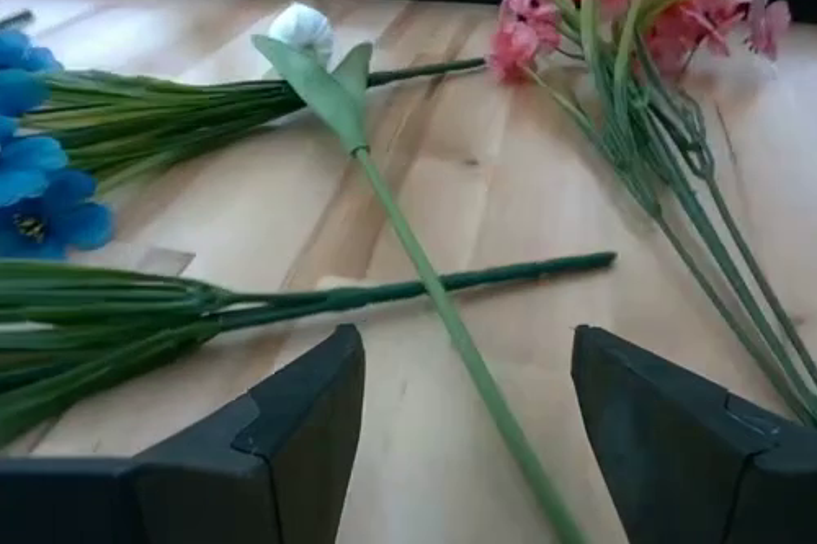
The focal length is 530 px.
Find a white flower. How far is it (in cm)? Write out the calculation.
Pixel: (299, 26)
Edge pixels: (278, 15), (332, 45)
Size in the image = sqrt((332 - 278)^2 + (45 - 15)^2) = 62 px
Physical size ≈ 3.0 cm
Distance = focal length * physical size / size in the image = 530 * 3.0 / 62 = 25.6 cm
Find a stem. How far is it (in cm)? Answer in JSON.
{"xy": [536, 479], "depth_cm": 11.2}
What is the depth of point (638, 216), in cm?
18.2
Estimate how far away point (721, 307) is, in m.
0.15
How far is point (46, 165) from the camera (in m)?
0.16
